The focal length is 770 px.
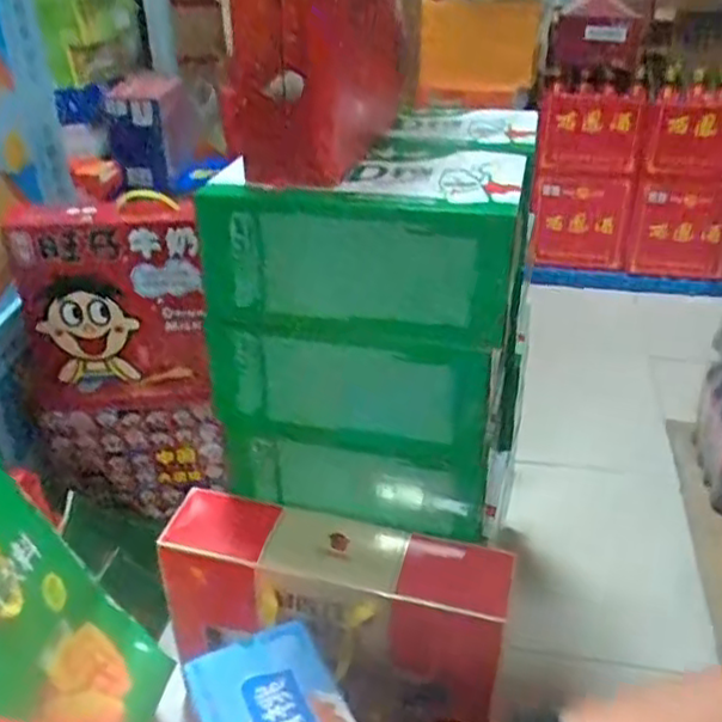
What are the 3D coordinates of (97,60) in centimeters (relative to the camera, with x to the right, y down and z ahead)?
(-66.7, -76.1, 195.7)

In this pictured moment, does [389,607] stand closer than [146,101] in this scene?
Yes

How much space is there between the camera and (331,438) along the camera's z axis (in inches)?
37.35

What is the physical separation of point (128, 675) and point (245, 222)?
62.0 cm

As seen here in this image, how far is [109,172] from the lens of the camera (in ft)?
6.70

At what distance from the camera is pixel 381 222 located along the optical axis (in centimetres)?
78.4

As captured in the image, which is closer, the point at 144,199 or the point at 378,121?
the point at 378,121

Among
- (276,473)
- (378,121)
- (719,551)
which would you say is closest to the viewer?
(378,121)

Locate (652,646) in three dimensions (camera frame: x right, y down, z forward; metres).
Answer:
(0.651, 0.638, 1.730)

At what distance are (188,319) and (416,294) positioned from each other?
44.5cm

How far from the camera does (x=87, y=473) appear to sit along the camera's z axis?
121.4cm

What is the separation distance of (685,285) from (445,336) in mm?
1764

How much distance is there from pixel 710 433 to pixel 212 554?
1221 mm

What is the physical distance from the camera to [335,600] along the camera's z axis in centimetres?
92.2

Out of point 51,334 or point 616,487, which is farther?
point 616,487

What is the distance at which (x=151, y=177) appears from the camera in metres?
2.17

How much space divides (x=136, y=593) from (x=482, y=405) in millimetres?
686

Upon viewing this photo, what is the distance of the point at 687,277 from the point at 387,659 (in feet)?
6.08

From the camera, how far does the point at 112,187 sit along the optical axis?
204.3 cm

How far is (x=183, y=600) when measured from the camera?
0.99 m

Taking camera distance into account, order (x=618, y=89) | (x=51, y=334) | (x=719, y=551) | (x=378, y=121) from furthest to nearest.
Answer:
(x=618, y=89) > (x=719, y=551) > (x=51, y=334) > (x=378, y=121)

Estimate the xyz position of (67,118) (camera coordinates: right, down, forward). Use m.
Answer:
(-0.771, -0.636, 2.033)

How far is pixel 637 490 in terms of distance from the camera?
1833 mm
